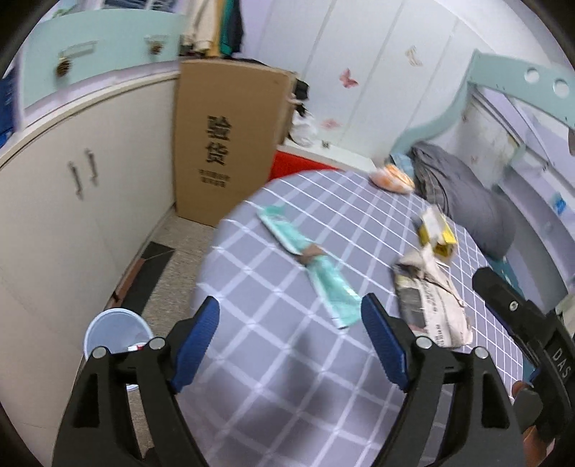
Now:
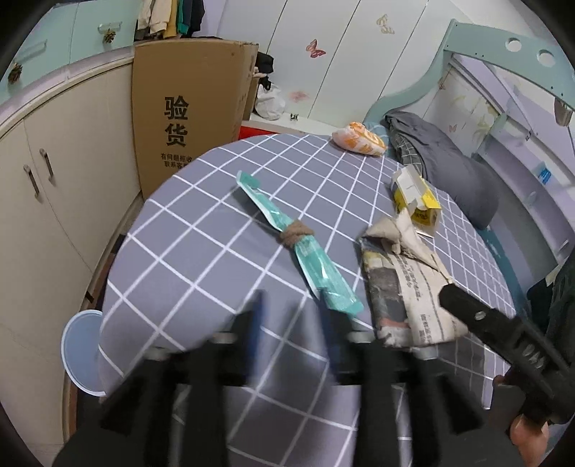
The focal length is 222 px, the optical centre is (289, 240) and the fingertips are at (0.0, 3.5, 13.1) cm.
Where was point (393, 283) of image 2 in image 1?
[417, 300]
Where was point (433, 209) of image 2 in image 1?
[450, 243]
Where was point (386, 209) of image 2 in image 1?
[414, 243]
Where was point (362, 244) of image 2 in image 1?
[395, 269]
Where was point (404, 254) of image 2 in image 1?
[426, 279]
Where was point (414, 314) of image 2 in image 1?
[432, 324]
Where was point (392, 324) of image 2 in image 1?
[415, 329]
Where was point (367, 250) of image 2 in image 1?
[398, 274]
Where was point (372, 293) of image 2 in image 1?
[401, 306]
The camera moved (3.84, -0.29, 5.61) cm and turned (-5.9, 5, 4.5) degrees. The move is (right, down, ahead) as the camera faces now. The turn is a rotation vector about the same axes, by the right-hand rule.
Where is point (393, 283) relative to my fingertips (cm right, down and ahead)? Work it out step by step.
Match in image 1: (417, 300)
Lens distortion: too large to triangulate
Depth: about 16.8 cm
Right of the camera: about 8.7 cm
Down from the camera: about 3.6 cm
From the fingertips = (right, down, depth) - fingertips = (8.7, 3.6, 16.8) - (0.0, 3.5, 13.1) = (8.7, 0.1, 3.7) cm
Between the fingers? no
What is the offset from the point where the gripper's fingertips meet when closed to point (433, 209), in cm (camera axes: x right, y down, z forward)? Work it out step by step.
Match in image 1: (450, 243)
Lens distortion: too large to triangulate
Depth: about 22.6 cm
Right of the camera: about 17.6 cm
Down from the camera: about -3.8 cm
From the fingertips = (right, down, depth) - fingertips = (17.6, -3.8, 22.6) - (0.0, 3.5, 13.1) = (17.6, -7.3, 9.5) cm
Between the fingers? no
